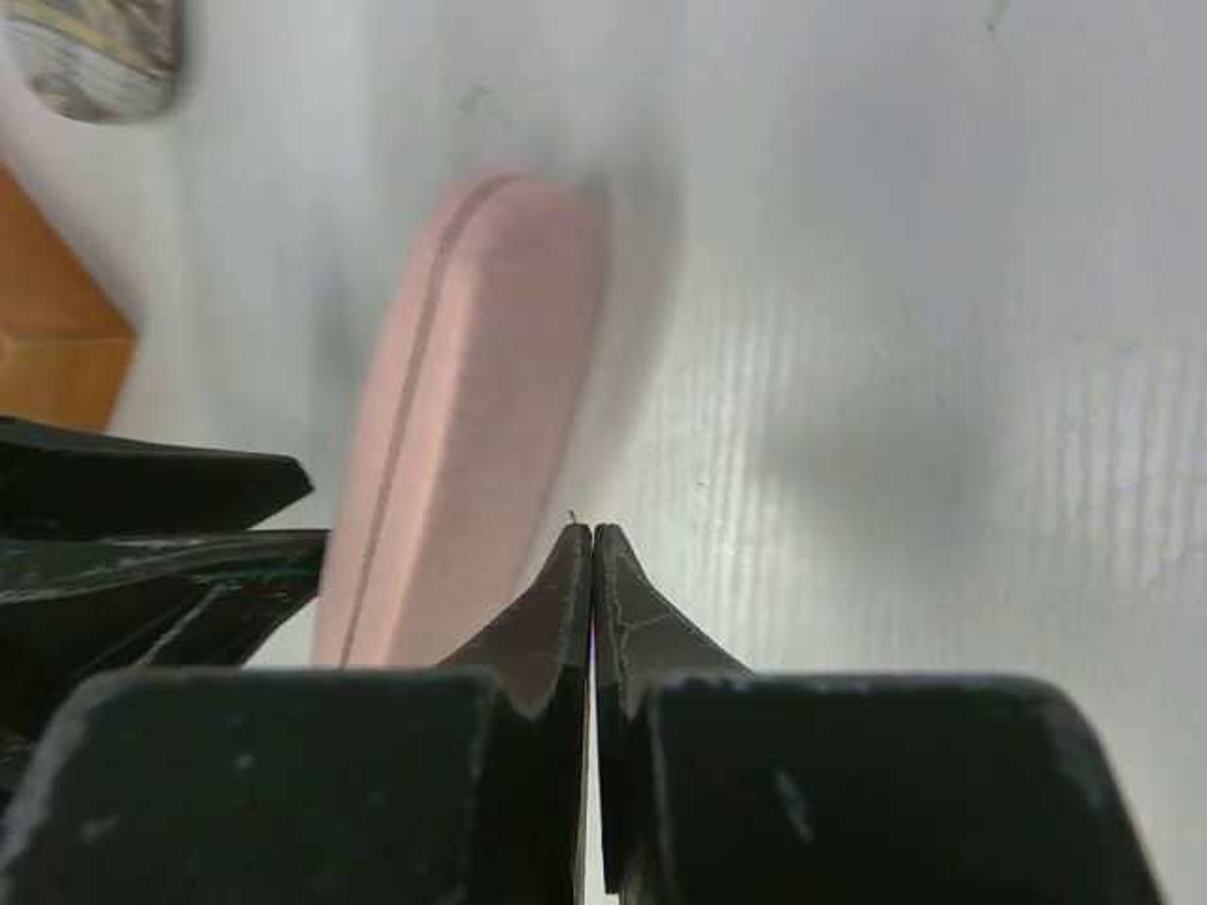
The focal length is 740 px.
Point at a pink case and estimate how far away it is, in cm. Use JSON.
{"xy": [479, 368], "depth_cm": 16.1}
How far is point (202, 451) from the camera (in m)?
0.209
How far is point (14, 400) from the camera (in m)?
0.286
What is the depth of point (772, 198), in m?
0.175
